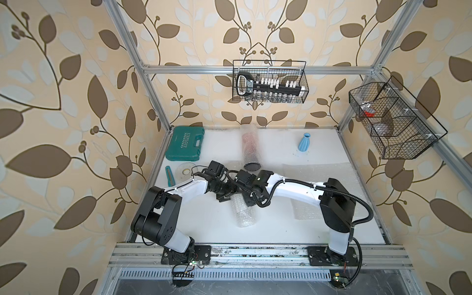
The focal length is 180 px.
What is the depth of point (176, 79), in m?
0.991
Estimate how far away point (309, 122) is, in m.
1.236
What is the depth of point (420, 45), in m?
0.711
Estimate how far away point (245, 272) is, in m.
0.721
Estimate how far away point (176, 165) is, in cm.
104.5
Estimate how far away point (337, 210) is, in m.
0.468
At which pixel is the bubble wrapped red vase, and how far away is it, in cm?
(250, 135), 105.9 cm
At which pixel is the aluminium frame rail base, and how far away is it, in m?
(232, 269), 0.726 m
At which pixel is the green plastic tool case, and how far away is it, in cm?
(185, 143), 108.0 cm
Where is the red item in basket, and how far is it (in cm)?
(365, 113), 82.7 cm
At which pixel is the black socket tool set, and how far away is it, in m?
(265, 89), 0.862 m
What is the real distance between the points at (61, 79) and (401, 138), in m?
1.232
